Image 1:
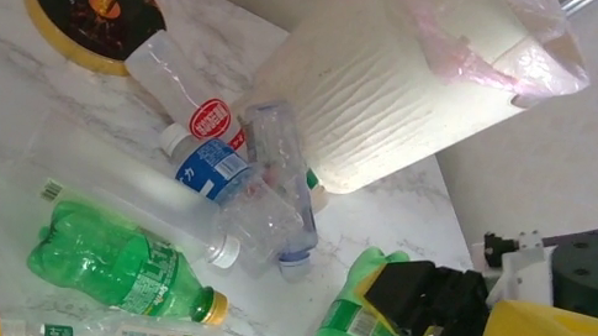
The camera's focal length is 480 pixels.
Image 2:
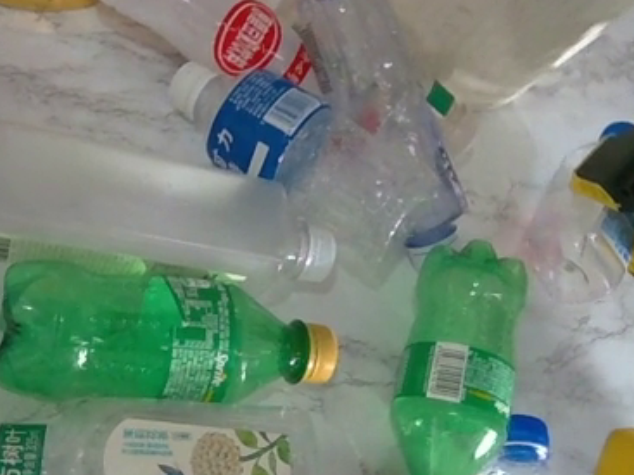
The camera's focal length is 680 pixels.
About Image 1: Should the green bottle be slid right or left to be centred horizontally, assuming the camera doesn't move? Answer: right
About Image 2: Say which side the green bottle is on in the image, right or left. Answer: right
